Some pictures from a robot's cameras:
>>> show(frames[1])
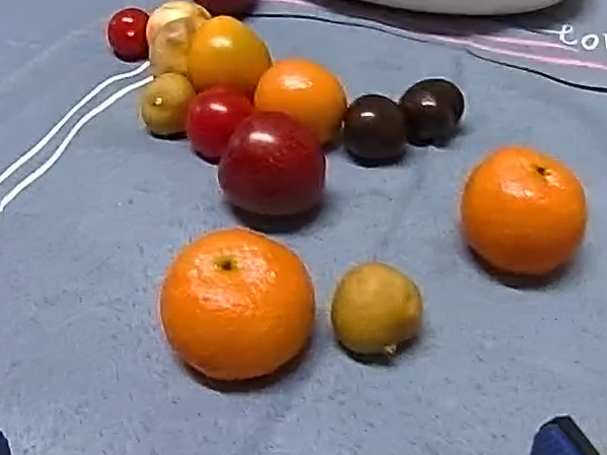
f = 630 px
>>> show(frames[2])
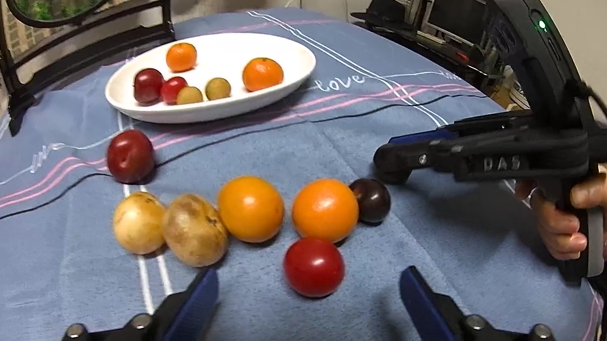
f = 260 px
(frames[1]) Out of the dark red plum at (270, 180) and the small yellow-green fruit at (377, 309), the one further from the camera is the dark red plum.
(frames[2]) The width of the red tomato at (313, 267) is 3.0 cm.
